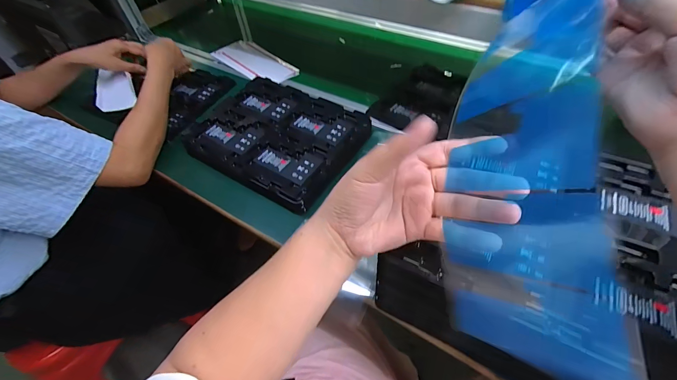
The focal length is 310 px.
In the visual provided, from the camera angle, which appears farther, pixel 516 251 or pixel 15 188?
pixel 15 188

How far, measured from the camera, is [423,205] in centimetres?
24.5

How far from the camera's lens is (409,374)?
79.5cm

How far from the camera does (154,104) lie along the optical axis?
0.543 metres

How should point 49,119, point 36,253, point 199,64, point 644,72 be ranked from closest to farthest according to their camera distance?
point 644,72
point 49,119
point 36,253
point 199,64

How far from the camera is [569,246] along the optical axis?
0.873 ft

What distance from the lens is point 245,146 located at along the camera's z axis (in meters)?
0.535

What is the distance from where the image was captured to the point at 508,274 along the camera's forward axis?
0.255m

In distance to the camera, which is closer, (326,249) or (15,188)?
(326,249)

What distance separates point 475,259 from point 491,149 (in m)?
0.093

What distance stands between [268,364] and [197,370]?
55mm

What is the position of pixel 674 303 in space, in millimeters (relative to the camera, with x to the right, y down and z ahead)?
(253, 85, 234)

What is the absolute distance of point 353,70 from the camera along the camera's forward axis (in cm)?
74.6

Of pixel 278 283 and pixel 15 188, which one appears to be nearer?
pixel 278 283

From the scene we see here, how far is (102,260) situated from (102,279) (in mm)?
57

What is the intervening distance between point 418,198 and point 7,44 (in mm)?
2292

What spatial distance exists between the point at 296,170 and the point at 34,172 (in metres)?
0.364

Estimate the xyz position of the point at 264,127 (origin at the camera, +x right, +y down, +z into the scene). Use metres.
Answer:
(-0.133, -0.112, 0.558)

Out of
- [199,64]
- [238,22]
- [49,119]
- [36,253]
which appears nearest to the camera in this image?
[49,119]

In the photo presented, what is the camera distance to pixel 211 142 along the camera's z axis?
0.544 metres

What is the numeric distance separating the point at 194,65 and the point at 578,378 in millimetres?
854

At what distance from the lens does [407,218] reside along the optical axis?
25.0 cm

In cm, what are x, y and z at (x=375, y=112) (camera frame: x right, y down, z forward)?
(7.3, -15.3, 60.8)
